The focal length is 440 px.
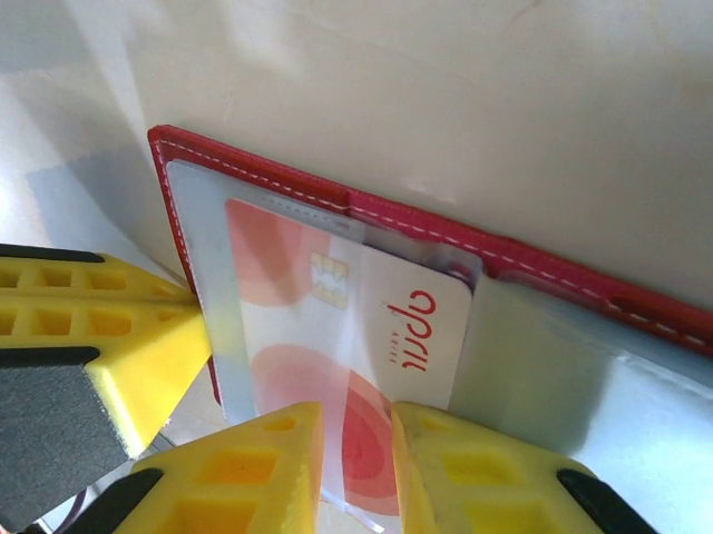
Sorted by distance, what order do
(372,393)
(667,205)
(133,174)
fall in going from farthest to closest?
(133,174)
(372,393)
(667,205)

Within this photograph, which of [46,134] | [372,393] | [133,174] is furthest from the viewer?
[46,134]

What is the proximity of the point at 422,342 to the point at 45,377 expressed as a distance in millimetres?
81

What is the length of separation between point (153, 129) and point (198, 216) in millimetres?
26

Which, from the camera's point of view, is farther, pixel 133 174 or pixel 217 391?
pixel 217 391

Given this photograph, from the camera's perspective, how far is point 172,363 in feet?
0.387

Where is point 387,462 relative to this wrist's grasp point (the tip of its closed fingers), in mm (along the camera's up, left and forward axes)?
(-13, -7, 11)

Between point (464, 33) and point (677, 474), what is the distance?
0.218ft

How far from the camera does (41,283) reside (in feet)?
0.386

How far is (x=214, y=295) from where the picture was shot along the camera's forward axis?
0.115 metres

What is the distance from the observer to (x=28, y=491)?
0.105 m

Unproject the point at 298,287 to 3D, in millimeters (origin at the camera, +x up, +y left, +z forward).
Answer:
(-4, 12, 93)

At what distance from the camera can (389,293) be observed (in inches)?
3.10

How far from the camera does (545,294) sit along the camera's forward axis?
63 millimetres

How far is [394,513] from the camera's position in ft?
0.376

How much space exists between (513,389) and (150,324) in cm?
9.1

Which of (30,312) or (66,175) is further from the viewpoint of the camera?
(66,175)

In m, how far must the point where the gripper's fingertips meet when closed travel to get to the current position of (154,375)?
0.056

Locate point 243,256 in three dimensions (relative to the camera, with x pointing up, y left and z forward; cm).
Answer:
(0.2, 2.5, 9.9)

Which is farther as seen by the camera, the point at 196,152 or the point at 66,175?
the point at 66,175

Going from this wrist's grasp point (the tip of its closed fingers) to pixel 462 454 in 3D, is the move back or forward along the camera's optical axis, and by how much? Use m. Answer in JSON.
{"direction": "back", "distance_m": 0.024}

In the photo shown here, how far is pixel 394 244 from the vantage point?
0.243ft

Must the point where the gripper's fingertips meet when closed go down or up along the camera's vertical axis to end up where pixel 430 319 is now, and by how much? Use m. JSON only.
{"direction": "up", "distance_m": 0.025}

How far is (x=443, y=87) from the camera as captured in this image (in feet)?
0.197

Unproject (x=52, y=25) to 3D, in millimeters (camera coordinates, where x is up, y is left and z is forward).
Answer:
(64, 80, 115)

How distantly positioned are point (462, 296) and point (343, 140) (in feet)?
0.108

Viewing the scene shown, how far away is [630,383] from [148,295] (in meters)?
0.117
